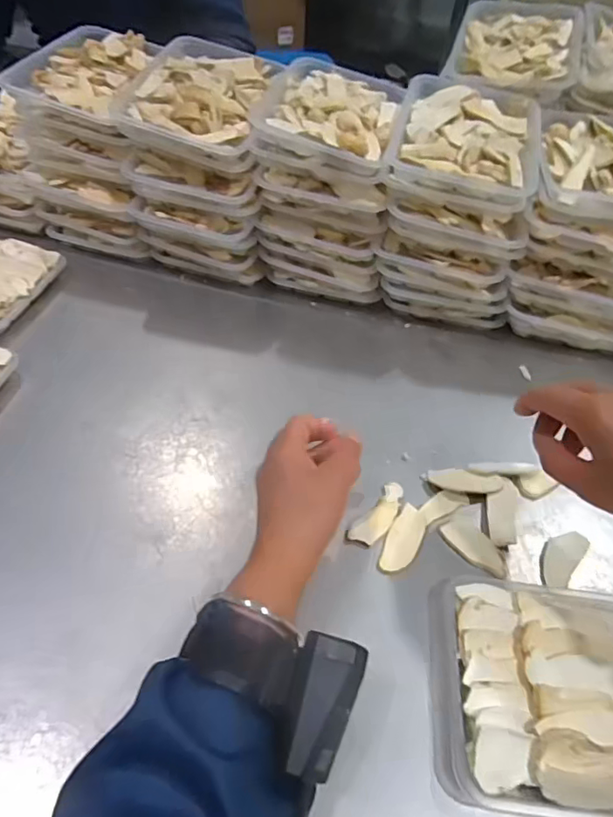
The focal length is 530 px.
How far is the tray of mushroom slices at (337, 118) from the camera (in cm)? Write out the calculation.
Edges: (255, 110), (387, 145)
Real span ≈ 13.9 cm
Span in pixels = √((387 - 255)² + (145 - 110)²) = 137 px
Depth = focal length · real span / span in pixels = 530 · 13.9 / 137 = 53.8 cm
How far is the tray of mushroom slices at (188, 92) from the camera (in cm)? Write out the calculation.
Edges: (118, 97), (249, 135)
Real span ≈ 14.1 cm
Span in pixels = √((249 - 118)² + (135 - 97)²) = 136 px
Depth = focal length · real span / span in pixels = 530 · 14.1 / 136 = 54.9 cm
